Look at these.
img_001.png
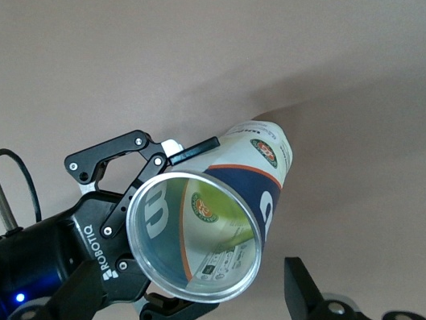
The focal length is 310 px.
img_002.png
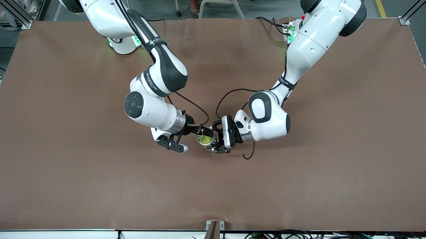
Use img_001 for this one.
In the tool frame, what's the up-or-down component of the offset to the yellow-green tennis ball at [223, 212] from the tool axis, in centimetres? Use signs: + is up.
+1.9
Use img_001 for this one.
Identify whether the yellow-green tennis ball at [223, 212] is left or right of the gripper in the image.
right
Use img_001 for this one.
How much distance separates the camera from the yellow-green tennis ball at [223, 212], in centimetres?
19.1
